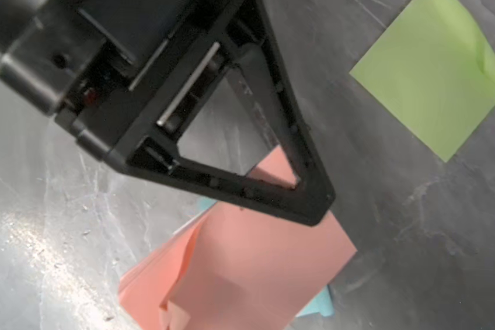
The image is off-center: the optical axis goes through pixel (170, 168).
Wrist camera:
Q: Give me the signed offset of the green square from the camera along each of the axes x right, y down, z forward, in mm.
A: (140, -49, 232)
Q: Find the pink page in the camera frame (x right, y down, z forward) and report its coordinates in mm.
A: (10, 42, 137)
